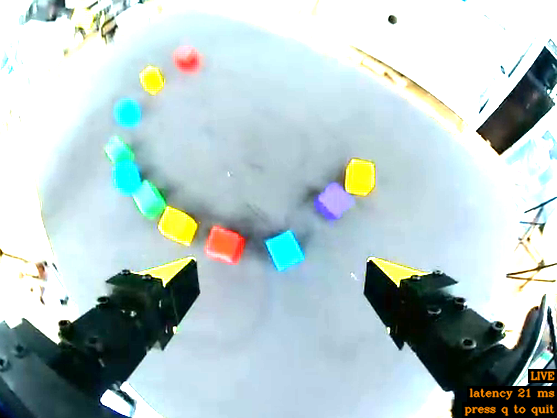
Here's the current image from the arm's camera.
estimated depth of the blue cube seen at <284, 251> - 9.9 inches
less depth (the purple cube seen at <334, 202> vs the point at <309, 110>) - the purple cube seen at <334, 202>
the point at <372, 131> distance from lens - 13.1 inches
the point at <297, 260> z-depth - 10.1 inches
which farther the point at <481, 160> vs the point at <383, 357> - the point at <481, 160>
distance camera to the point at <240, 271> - 10.8 inches
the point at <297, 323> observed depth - 10.1 inches
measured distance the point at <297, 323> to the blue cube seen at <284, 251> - 3.7 inches
